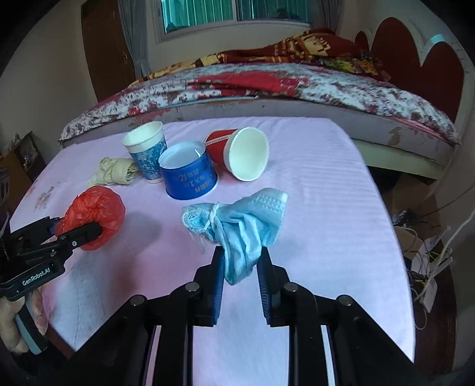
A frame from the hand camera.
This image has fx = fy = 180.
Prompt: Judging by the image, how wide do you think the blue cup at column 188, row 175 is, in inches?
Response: 2.6 inches

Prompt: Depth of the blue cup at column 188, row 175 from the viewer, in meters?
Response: 0.215 meters

